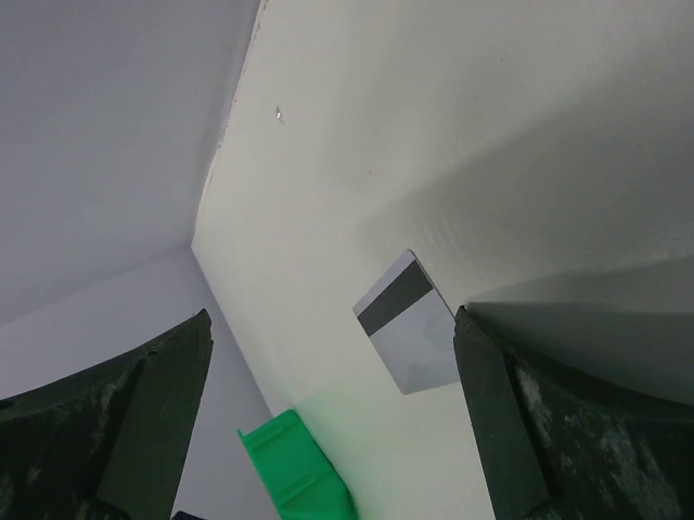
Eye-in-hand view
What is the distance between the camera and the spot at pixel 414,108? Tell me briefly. Depth: 12.4cm.
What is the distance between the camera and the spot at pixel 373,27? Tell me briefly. Depth: 12.4cm.
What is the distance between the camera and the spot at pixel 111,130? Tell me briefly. Depth: 25.6cm.
